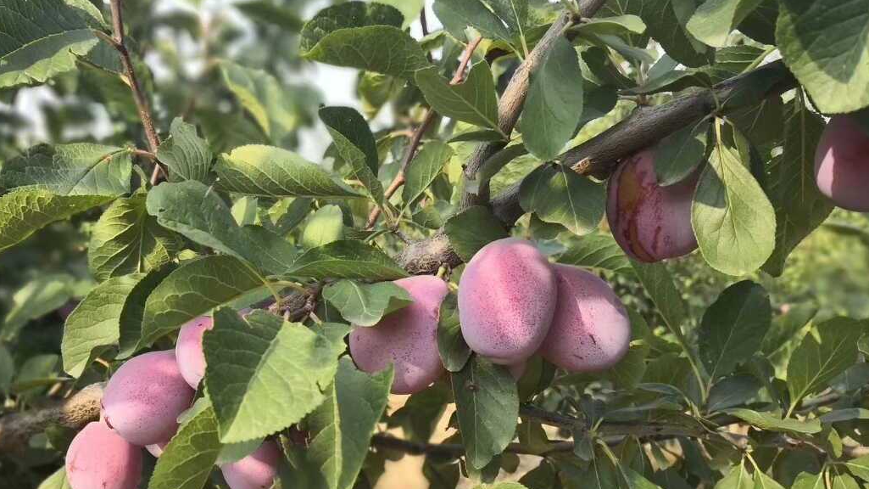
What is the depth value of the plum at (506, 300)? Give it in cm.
Its depth is about 51.7 centimeters.
